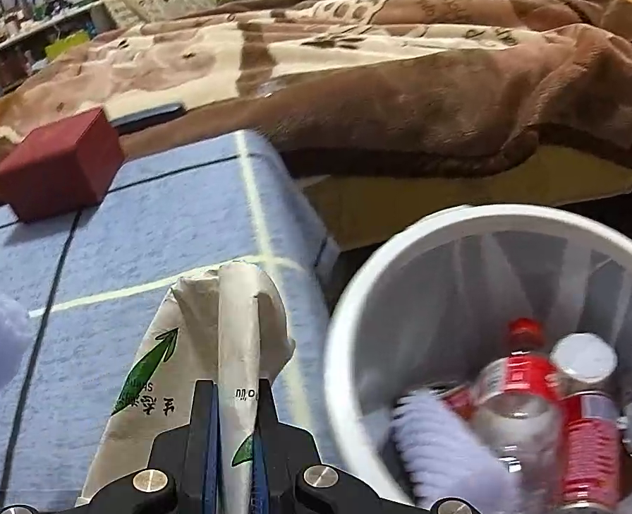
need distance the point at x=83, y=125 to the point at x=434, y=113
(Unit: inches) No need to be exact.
Around 19 inches.
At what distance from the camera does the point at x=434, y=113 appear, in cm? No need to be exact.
Roughly 60 centimeters.
